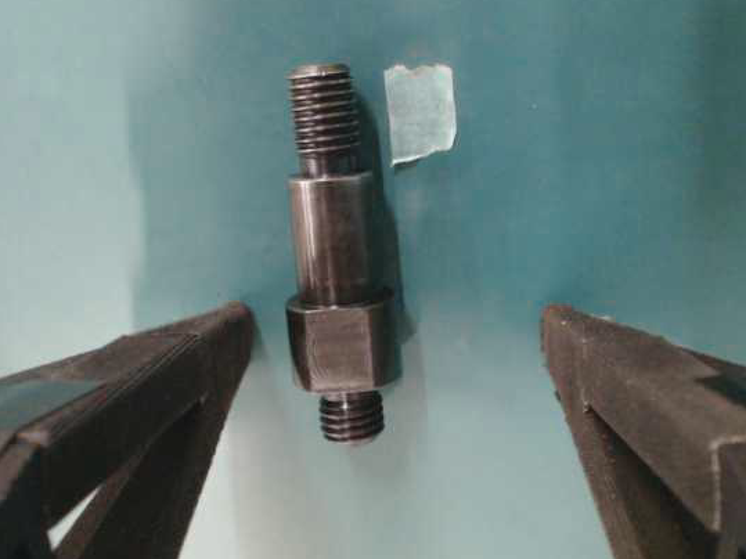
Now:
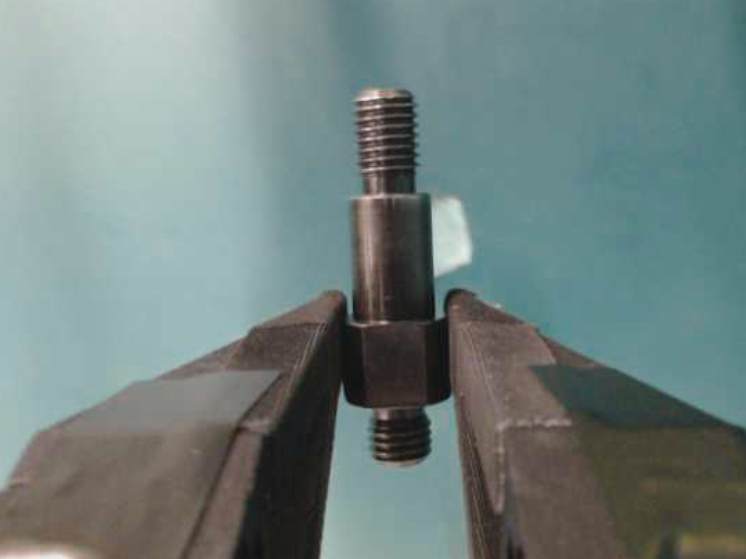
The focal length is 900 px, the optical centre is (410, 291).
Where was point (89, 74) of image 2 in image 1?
out of view
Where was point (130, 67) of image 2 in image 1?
out of view
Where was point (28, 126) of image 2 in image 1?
out of view
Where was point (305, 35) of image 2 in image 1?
out of view
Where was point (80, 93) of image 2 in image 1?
out of view
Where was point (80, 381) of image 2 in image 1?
out of view
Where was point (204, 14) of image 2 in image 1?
out of view
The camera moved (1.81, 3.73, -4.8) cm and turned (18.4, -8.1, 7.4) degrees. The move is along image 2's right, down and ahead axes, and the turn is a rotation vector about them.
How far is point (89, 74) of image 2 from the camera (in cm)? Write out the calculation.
Match in image 1: out of view, so can't triangulate
Depth ≈ 20.2 cm
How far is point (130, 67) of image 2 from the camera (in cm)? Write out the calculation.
Match in image 1: out of view, so can't triangulate
Depth ≈ 20.0 cm
